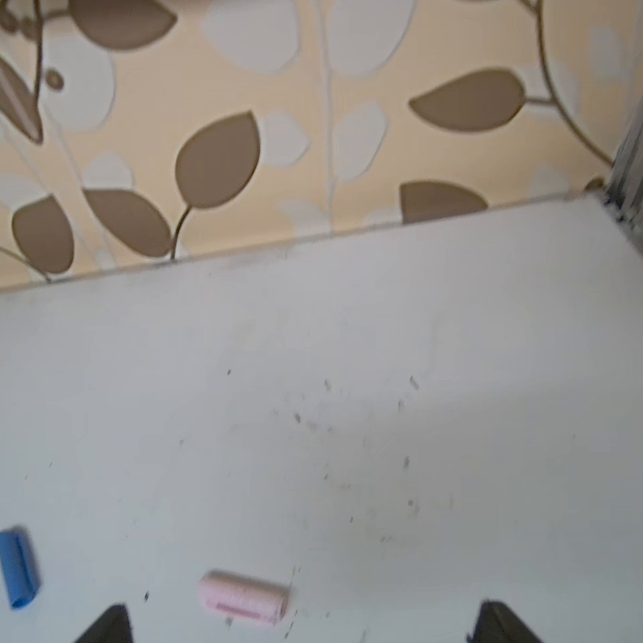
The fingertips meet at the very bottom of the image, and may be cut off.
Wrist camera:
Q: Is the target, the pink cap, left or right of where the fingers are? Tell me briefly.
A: Hmm, left.
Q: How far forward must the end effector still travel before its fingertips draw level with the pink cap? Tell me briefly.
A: Around 13.2 cm to go.
